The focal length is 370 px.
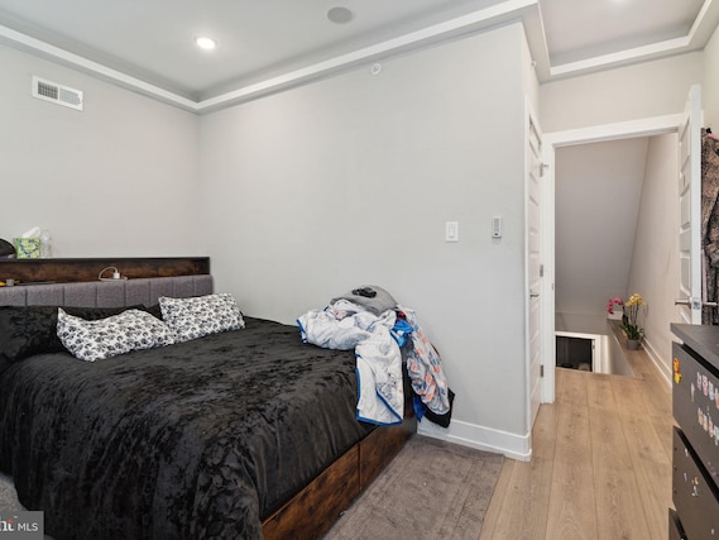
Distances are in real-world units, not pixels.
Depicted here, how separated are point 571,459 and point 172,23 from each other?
3635 mm

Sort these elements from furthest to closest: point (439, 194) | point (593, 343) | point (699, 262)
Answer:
point (593, 343) → point (439, 194) → point (699, 262)

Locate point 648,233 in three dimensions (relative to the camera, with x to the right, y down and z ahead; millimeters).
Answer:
(3194, -404, 4122)

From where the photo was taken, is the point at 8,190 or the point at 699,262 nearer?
the point at 699,262

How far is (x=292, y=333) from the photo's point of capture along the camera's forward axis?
264 cm

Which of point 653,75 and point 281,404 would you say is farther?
point 653,75

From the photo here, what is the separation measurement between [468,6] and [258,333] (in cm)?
247

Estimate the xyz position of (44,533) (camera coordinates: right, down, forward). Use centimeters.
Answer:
(-131, 109, 156)

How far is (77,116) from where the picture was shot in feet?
8.99

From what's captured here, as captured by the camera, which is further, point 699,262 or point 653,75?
point 653,75

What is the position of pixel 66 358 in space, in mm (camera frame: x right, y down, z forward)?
(-1551, 468, 1986)

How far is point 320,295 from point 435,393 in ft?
3.74

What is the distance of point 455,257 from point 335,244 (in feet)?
2.97

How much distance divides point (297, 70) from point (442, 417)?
107 inches

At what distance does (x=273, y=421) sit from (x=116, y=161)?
2690mm

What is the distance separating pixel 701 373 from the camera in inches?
32.5

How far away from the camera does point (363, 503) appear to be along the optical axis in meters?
1.76

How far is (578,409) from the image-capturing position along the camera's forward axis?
2822mm

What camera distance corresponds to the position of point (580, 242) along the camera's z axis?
16.1 feet

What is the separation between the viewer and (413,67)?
8.11 ft

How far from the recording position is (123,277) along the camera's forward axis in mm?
2950

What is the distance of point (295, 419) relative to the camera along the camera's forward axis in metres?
1.42

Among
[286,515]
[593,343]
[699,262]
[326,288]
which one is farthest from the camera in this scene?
[593,343]
